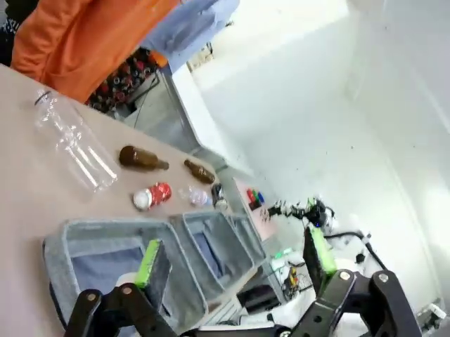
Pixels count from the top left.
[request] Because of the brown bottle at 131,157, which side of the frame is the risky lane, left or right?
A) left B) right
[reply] A)
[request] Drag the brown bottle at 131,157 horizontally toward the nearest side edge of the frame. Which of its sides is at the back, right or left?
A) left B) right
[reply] B)
